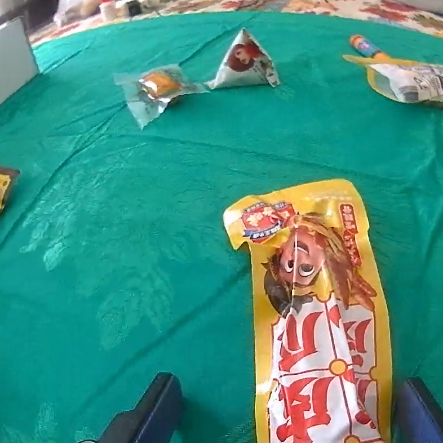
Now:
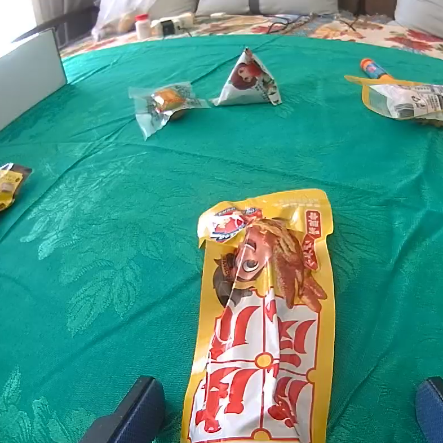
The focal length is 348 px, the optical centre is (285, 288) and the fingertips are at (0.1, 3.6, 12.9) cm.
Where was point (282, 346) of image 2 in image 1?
[350, 350]
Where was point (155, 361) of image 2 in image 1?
[209, 375]
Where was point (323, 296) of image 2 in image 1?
[373, 294]
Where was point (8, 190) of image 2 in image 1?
out of view
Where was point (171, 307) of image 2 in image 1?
[214, 315]
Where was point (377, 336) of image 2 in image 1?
[421, 328]
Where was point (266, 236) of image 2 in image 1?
[316, 238]
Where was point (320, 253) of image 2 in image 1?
[363, 249]
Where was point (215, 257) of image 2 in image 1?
[262, 261]
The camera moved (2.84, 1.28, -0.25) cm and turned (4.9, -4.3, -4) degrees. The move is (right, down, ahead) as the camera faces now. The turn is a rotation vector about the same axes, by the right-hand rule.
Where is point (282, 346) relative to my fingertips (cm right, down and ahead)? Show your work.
In image 1: (350, 350)
Lens distortion: small
With the camera's turn undone = (350, 350) rotated by (-4.9, 4.3, 4) degrees = (373, 388)
Parallax in x = 373 - 282 = 91 px
Pixels from centre = 373 - 285 = 88 px
Depth = (focal length · move right - pixels from centre · move ahead) / parallax = (348 · 2.84 - 88 · (-0.25)) / 91 = (988.32 - (-22)) / 91 = 1010.32 / 91 = 11.1 cm
Right of the camera = (x - centre x) · depth / focal length = (282 - 285) · 11.1 / 348 = -0.1 cm
Down from the camera = (y - centre y) · depth / focal length = (346 - 288) · 11.1 / 348 = 1.8 cm
From the fingertips = (right, down, depth) - fingertips = (-0.1, 1.8, 11.1) - (0.1, 3.6, 12.9) = (-0.2, -1.8, -1.8) cm
Would closing now pinch that exact spot? no
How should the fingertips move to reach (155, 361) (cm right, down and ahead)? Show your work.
In image 1: (209, 375)
Lens distortion: too large to triangulate
Estimated depth ≈ 12.5 cm
Right of the camera ≈ -5.0 cm
Down from the camera ≈ 2.8 cm
From the fingertips = (right, down, depth) - fingertips = (-5.0, 2.8, 12.5) - (0.1, 3.6, 12.9) = (-5.1, -0.8, -0.4) cm
Would closing now pinch that exact spot? no
